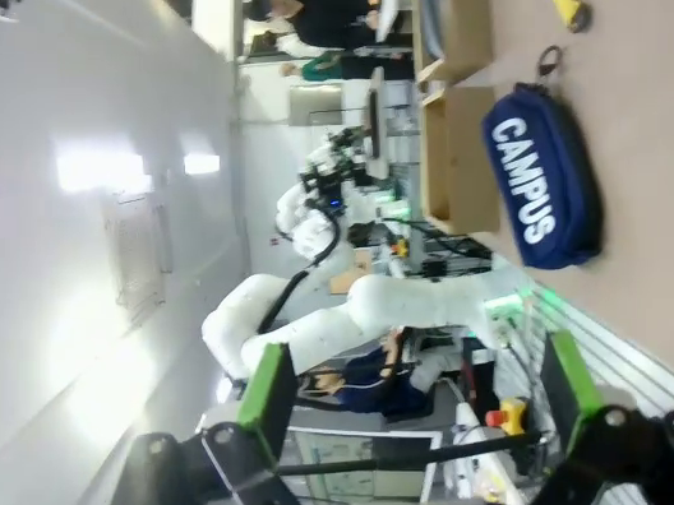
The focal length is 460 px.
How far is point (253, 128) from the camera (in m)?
6.002
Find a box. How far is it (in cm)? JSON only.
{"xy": [461, 194], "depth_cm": 73.1}
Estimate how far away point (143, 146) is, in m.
3.114
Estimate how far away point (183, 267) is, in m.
3.815
